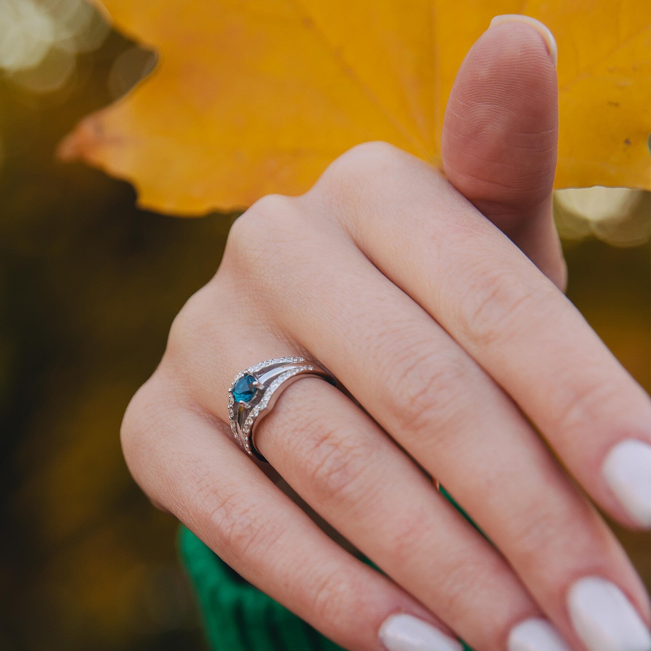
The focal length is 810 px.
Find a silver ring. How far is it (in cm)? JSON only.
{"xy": [263, 393], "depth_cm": 14.1}
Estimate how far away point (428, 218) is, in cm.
13.8
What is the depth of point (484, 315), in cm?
12.8
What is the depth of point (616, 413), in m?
0.118
